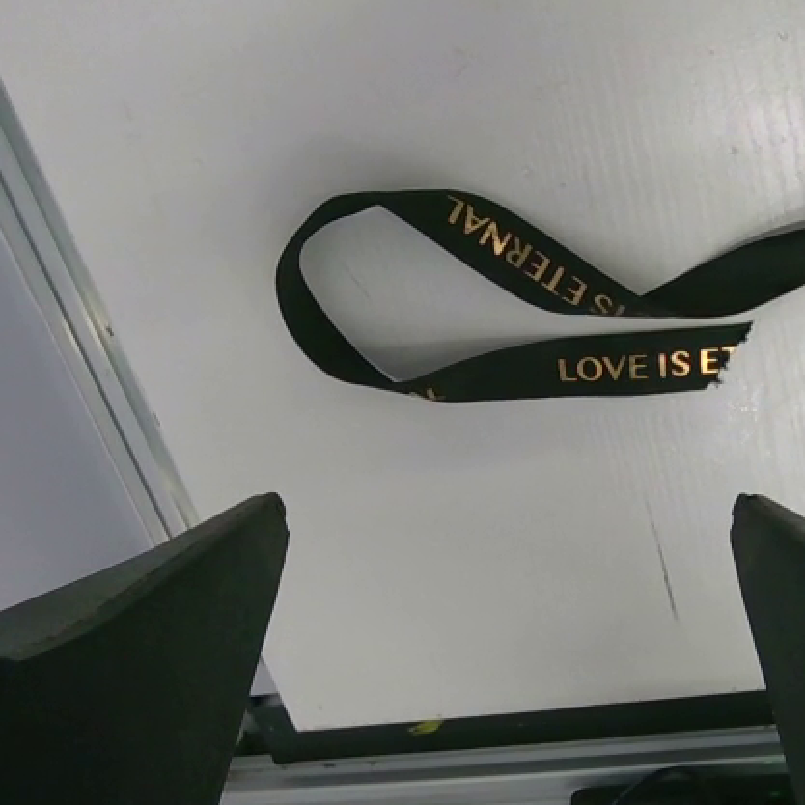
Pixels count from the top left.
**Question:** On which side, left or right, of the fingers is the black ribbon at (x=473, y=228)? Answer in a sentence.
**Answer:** To grasp the black ribbon at (x=473, y=228), the jaws have to slide left.

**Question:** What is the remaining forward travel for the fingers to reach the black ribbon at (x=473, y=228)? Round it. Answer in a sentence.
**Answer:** For the fingertips to be even with the black ribbon at (x=473, y=228), the arm must advance 6 in.

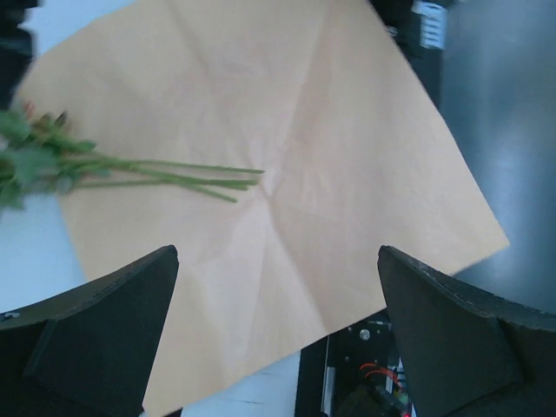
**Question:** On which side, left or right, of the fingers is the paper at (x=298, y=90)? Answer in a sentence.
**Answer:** To grasp the paper at (x=298, y=90), the jaws have to slide right.

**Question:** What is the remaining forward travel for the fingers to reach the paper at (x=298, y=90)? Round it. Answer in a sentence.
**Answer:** For the fingertips to be even with the paper at (x=298, y=90), the arm must advance 15 in.

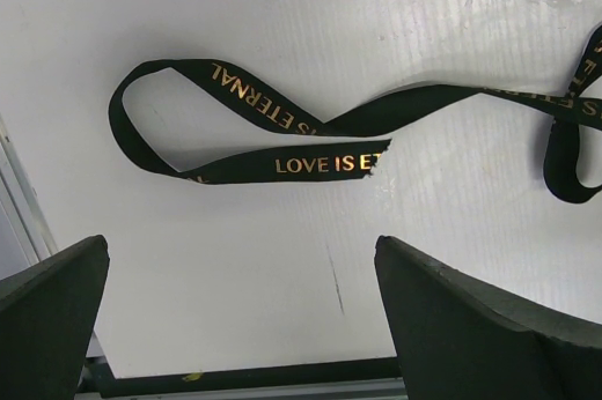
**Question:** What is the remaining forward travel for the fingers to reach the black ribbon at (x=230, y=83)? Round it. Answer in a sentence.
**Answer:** For the fingertips to be even with the black ribbon at (x=230, y=83), the arm must advance 6 in.

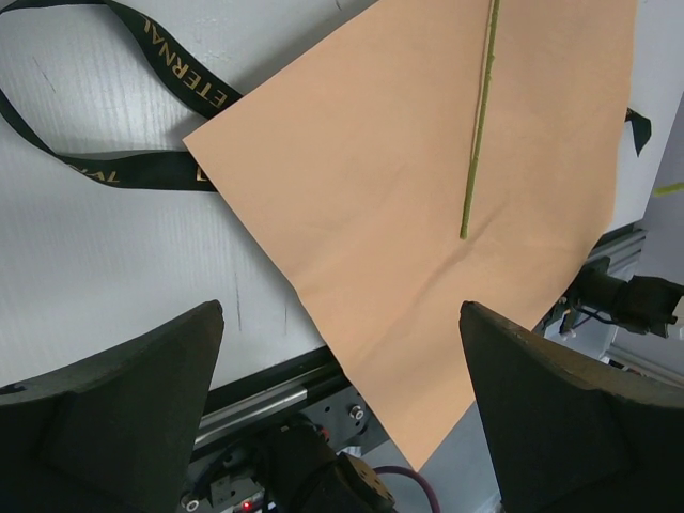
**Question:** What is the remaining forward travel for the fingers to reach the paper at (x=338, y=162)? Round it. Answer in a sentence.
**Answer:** For the fingertips to be even with the paper at (x=338, y=162), the arm must advance 7 in.

